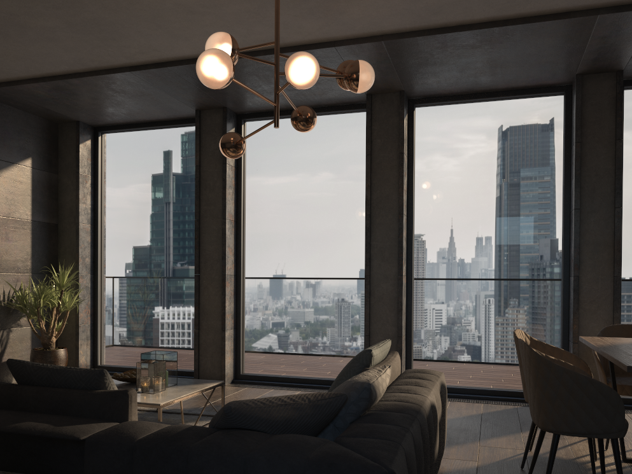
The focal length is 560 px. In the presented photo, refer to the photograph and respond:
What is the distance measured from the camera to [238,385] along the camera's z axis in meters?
5.96

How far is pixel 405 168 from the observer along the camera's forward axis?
5638 mm

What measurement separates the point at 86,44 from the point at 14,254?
2.67 metres

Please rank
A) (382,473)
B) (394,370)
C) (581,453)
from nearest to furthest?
(382,473) < (394,370) < (581,453)

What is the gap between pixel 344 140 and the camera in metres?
6.08

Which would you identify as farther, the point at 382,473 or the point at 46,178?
the point at 46,178

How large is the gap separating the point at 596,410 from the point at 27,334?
5.87 metres

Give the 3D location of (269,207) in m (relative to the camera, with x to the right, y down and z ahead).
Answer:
(-0.51, -0.33, 6.29)

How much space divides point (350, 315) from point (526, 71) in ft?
9.35

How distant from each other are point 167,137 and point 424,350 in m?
3.83

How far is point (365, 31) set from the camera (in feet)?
14.7

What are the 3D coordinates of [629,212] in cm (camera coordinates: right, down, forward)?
(288, -23, 520)

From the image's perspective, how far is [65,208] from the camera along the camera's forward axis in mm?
6790

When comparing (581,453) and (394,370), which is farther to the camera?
(581,453)

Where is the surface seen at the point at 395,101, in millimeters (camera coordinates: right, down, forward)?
(783, -1326, 5674)

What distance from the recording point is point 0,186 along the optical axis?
238 inches

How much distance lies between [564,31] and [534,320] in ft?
8.41

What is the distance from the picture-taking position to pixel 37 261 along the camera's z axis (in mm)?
6465

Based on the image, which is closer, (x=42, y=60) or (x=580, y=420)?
(x=580, y=420)

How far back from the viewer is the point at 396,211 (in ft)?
18.3

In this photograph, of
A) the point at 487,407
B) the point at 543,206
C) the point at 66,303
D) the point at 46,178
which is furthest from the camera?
the point at 46,178

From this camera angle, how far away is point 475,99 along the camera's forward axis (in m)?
5.67

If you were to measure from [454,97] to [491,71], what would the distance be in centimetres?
64
